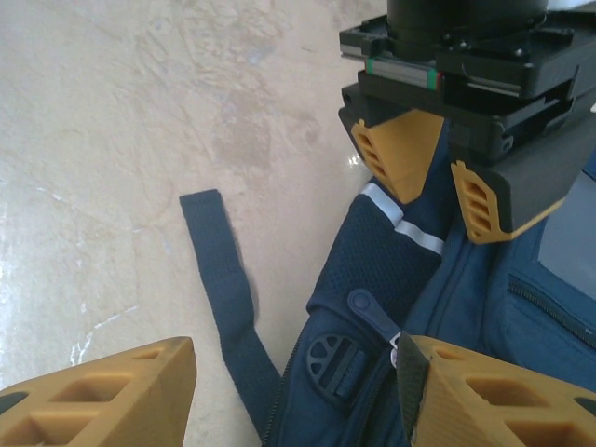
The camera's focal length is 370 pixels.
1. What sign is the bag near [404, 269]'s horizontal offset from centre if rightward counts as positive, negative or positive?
Positive
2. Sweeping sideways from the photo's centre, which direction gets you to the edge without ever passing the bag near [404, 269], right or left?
Left
